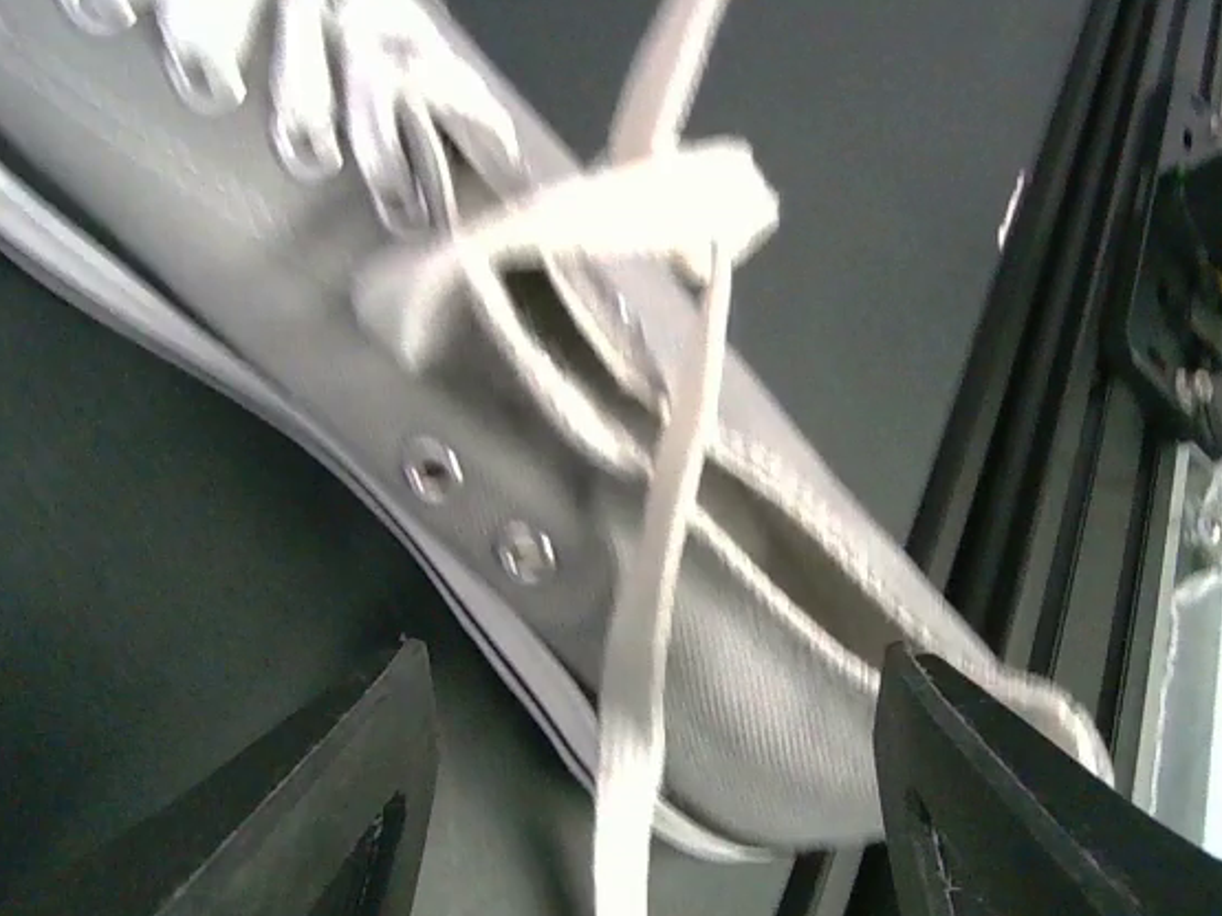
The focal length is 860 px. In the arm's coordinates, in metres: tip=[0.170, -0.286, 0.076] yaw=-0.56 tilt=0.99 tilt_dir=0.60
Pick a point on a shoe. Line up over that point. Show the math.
Shoe: pixel (223, 120)
Going straight down, the gripper lands at: (448, 729)
Offset right in the image ≈ -0.056 m
Offset up in the image ≈ 0.073 m
Image right, in the arm's axes = (cos(yaw), sin(yaw)) = (cos(-0.56), sin(-0.56)) = (0.847, -0.531)
Image up, in the arm's axes = (-sin(yaw), cos(yaw)) = (0.531, 0.847)
Move = offset right × image right + offset up × image up = -0.056 × (0.847, -0.531) + 0.073 × (0.531, 0.847) = (-0.009, 0.092) m
New position = tip + move = (0.170, -0.286) + (-0.009, 0.092) = (0.161, -0.194) m
Length of the move = √((-0.009)² + 0.092²) = 0.092 m
Lined up before moving (within 0.02 m)? 0.092 ≥ 0.02, so no
